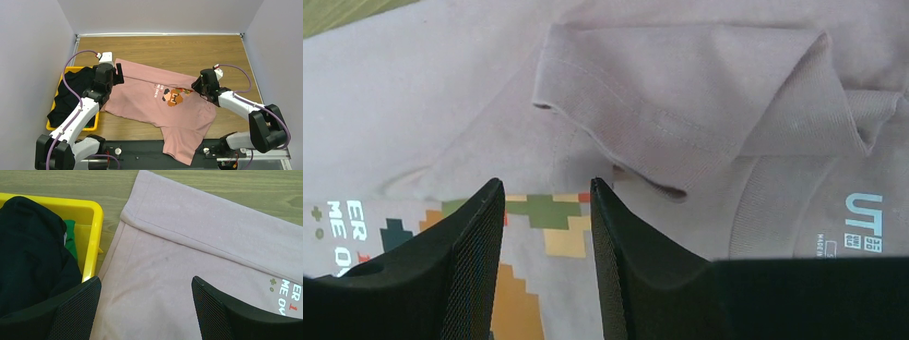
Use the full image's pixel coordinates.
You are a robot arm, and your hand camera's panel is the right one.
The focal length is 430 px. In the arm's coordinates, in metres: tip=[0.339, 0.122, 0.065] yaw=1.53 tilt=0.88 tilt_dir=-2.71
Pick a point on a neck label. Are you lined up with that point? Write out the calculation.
Neck label: at (866, 213)
Where the gripper would land, going straight down: (600, 166)
Gap right in the picture ≈ 0.099 m
Gap up in the picture ≈ -0.009 m
Picture right, in the arm's axes = (cos(yaw), sin(yaw)) = (cos(1.53), sin(1.53)) = (0.041, 0.999)
Picture up, in the arm's axes = (-sin(yaw), cos(yaw)) = (-0.999, 0.041)
Move = gap right × picture right + gap up × picture up = 0.099 × (0.041, 0.999) + (-0.009) × (-0.999, 0.041) = (0.013, 0.099) m
Target = tip + move = (0.339, 0.122) + (0.013, 0.099) = (0.352, 0.221) m
Distance to move = √(0.013² + 0.099²) = 0.100 m
Lined up (within 0.02 m)? 0.100 ≥ 0.02, so no
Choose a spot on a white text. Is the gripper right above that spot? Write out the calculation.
White text: at (335, 225)
Where the gripper would land, going straight down: (600, 166)
Gap right in the picture ≈ -0.188 m
Gap up in the picture ≈ -0.056 m
Picture right, in the arm's axes = (cos(yaw), sin(yaw)) = (cos(1.53), sin(1.53)) = (0.041, 0.999)
Picture up, in the arm's axes = (-sin(yaw), cos(yaw)) = (-0.999, 0.041)
Move = gap right × picture right + gap up × picture up = -0.188 × (0.041, 0.999) + (-0.056) × (-0.999, 0.041) = (0.048, -0.190) m
Target = tip + move = (0.339, 0.122) + (0.048, -0.190) = (0.387, -0.068) m
Distance to move = √(0.048² + (-0.190)²) = 0.196 m
Lined up (within 0.02 m)? 0.196 ≥ 0.02, so no
